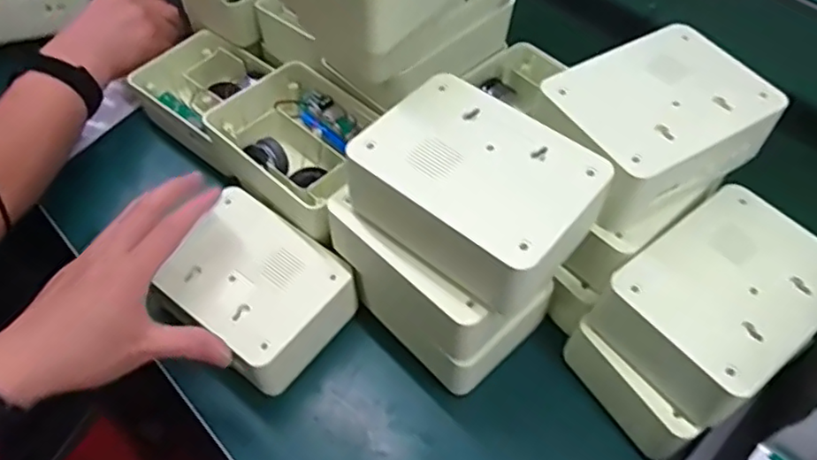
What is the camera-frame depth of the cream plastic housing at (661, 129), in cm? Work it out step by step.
Opposite edges: (603, 208), (788, 101)
Actual size parallel to the image plane ≈ 15.1 cm
Apparent size = sqrt((788 - 603)^2 + (208 - 101)^2) = 214 px
Focal length ≈ 590 px
Depth = focal length * actual size / apparent size = 590 * 15.1 / 214 = 41.6 cm
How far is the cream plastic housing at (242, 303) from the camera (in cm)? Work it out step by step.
Opposite edges: (188, 233), (326, 345)
Actual size parallel to the image plane ≈ 13.7 cm
Apparent size = sqrt((326 - 188)^2 + (345 - 233)^2) = 178 px
Depth = focal length * actual size / apparent size = 590 * 13.7 / 178 = 45.4 cm
